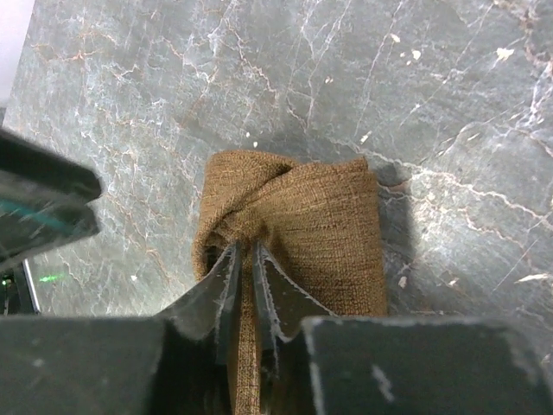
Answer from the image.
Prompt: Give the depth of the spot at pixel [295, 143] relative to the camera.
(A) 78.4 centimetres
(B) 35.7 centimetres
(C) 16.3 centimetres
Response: C

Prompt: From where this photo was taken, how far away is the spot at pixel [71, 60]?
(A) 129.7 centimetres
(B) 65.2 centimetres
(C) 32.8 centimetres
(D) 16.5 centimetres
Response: C

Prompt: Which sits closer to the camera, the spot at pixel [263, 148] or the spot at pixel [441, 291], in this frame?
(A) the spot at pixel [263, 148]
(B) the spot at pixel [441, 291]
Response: B

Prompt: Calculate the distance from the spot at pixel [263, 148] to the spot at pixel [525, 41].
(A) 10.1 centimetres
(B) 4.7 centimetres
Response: A

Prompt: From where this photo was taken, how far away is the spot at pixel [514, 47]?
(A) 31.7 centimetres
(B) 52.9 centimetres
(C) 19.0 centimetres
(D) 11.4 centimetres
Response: D

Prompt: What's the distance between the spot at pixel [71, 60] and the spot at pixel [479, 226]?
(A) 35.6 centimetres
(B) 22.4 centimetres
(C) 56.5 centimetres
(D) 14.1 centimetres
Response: A

